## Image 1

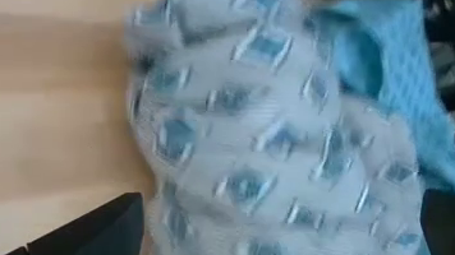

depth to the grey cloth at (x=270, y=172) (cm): 15.6
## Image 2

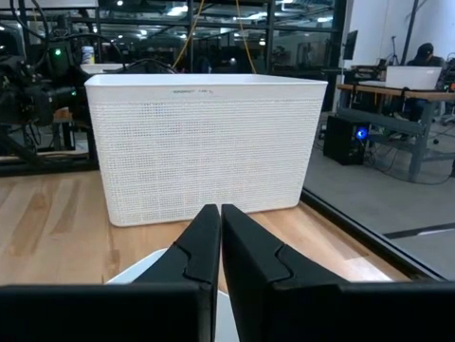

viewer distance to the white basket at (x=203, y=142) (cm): 45.4
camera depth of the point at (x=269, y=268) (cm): 6.7
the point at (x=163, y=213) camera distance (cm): 48.2
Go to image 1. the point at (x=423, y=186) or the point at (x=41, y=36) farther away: point at (x=423, y=186)
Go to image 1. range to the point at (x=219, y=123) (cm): 15.7
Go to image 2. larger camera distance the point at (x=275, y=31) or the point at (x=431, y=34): point at (x=275, y=31)
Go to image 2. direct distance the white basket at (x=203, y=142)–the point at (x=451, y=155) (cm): 381.6
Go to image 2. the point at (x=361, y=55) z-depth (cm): 390.7
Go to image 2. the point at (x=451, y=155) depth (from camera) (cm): 345.0
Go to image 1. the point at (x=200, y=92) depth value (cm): 16.1
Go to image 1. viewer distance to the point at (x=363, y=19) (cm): 24.7
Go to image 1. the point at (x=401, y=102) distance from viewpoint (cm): 27.7
